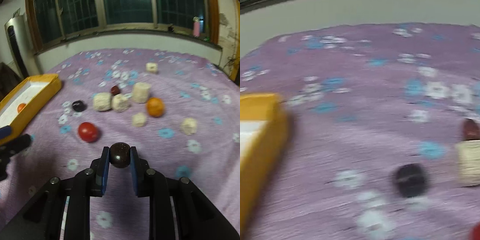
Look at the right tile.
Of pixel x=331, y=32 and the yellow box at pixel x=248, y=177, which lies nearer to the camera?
yellow box at pixel x=248, y=177
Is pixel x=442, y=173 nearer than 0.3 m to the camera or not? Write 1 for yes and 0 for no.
1
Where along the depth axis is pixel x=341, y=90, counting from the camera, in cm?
33.8
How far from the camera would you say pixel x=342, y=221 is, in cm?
17.2
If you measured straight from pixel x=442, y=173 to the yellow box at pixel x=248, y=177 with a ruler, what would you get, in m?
0.148
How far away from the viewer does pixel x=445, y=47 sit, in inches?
17.8
